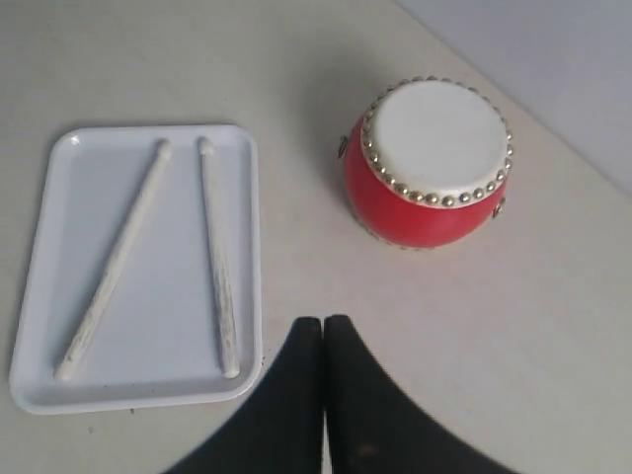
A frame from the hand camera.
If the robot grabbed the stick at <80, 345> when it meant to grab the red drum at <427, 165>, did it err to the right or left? left
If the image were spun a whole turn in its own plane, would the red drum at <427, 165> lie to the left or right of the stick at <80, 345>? right
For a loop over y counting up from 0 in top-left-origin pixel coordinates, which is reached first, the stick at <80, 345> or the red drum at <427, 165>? the red drum
